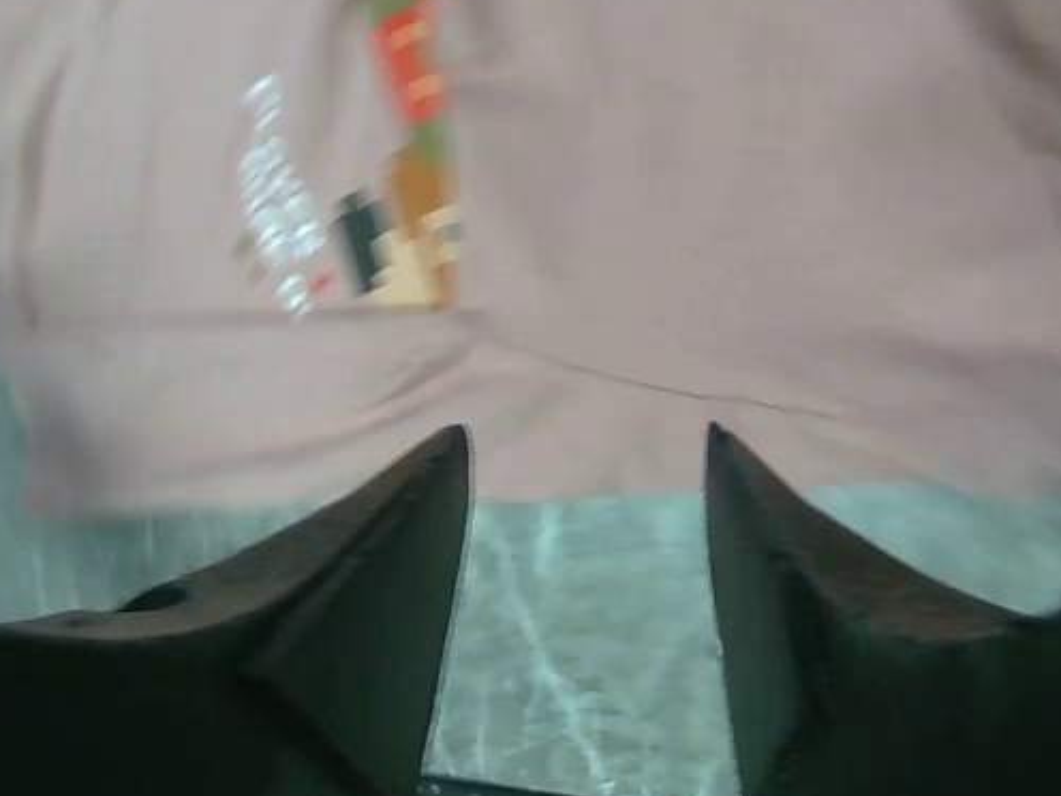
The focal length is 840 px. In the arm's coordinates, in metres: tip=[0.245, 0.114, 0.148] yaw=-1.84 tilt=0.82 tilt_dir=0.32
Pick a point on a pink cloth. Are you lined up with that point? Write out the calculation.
Pink cloth: at (833, 146)
Going straight down, the gripper lands at: (829, 319)
Gap right in the image: about -0.001 m
Gap up in the image: about 0.054 m
Image right, in the arm's axes = (cos(yaw), sin(yaw)) = (cos(-1.84), sin(-1.84)) = (-0.266, -0.964)
Image up, in the arm's axes = (-sin(yaw), cos(yaw)) = (0.964, -0.266)
Move = gap right * image right + gap up * image up = -0.001 * (-0.266, -0.964) + 0.054 * (0.964, -0.266) = (0.052, -0.013) m
New position = tip + move = (0.245, 0.114) + (0.052, -0.013) = (0.297, 0.101) m
Length of the move = sqrt(0.052^2 + (-0.013)^2) = 0.054 m
Lined up (within 0.02 m)? 0.054 >= 0.02, so no
